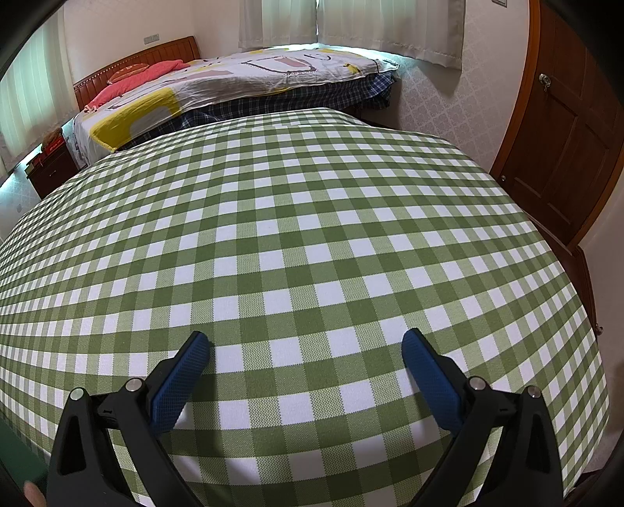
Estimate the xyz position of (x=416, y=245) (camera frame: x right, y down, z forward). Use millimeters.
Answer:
(77, -15, 151)

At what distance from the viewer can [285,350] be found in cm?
11.2

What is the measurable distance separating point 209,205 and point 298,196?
7.2 cm

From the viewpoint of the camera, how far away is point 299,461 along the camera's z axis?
0.08 meters

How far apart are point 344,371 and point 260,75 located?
757mm

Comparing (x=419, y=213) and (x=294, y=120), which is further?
(x=294, y=120)

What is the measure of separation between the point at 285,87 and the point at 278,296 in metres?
0.74

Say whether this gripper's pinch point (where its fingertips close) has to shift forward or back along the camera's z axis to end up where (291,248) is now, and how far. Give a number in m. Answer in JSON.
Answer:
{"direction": "forward", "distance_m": 0.021}

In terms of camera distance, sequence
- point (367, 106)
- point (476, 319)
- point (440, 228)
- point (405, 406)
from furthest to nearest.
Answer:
point (367, 106)
point (440, 228)
point (476, 319)
point (405, 406)

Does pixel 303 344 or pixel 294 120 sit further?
pixel 294 120

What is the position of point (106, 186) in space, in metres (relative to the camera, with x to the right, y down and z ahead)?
(-0.262, -0.108, 0.220)

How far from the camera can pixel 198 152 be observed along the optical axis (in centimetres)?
23.2

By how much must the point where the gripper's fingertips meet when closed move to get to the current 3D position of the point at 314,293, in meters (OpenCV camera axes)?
(0.004, -0.022, 0.001)

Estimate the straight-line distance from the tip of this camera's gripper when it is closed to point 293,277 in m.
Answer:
0.03

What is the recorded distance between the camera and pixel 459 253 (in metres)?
0.15

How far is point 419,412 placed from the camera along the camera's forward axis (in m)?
0.09

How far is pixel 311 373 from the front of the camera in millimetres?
105

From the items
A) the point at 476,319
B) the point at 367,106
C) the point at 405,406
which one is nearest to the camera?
the point at 405,406

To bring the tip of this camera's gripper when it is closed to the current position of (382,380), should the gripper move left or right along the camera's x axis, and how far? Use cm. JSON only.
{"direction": "right", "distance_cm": 3.7}

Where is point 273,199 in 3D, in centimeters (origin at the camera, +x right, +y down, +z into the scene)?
(-2.4, -5.3, 18.0)

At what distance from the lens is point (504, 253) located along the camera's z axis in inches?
5.81

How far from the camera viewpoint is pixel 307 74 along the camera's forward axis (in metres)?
0.63

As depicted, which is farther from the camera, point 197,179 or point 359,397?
point 197,179

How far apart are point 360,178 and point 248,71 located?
0.64 meters

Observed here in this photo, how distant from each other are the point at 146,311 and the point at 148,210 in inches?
4.27

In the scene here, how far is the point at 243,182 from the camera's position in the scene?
0.20 m
